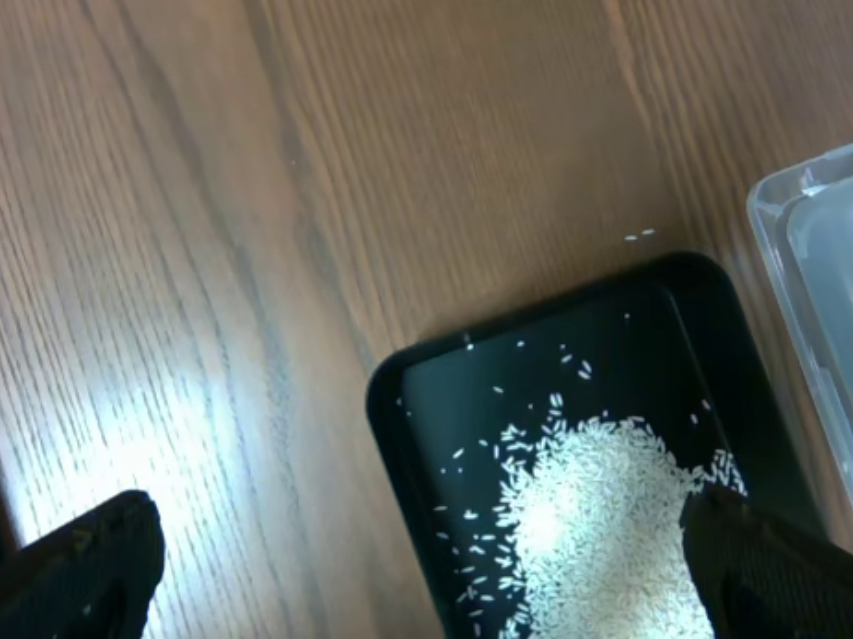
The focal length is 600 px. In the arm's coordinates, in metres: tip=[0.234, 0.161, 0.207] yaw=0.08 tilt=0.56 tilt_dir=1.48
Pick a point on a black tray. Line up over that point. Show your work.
Black tray: pixel (654, 325)
Spot straight below the gripper: (371, 412)
Error right in the image: about 0.151 m
Error up in the image: about 0.048 m
Image right, in the arm's axes = (cos(yaw), sin(yaw)) = (cos(0.08), sin(0.08)) = (0.997, 0.080)
Image up, in the arm's axes = (-sin(yaw), cos(yaw)) = (-0.080, 0.997)
Move = error right * image right + error up * image up = 0.151 * (0.997, 0.080) + 0.048 * (-0.080, 0.997) = (0.147, 0.060) m
New position = tip + move = (0.234, 0.161) + (0.147, 0.060) = (0.381, 0.221) m
Distance to move = sqrt(0.147^2 + 0.060^2) = 0.159 m
Already lined up (within 0.02 m)? 0.159 >= 0.02, so no
